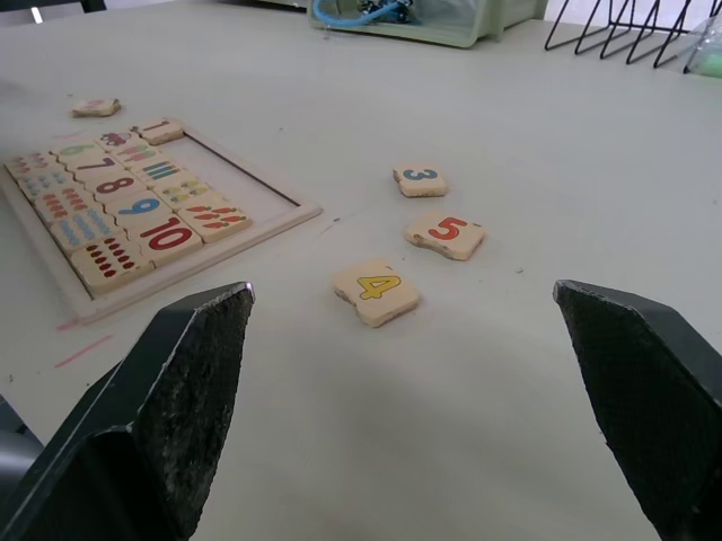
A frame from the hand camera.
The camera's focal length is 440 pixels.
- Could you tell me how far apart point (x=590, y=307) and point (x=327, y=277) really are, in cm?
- approximately 13.4 centimeters
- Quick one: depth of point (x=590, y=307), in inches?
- approximately 3.4 inches
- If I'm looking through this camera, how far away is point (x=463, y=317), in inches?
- approximately 7.2 inches
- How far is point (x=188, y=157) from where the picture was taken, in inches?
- approximately 11.9 inches
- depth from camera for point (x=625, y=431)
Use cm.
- approximately 7.6 centimeters
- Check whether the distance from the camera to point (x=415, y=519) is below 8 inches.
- yes
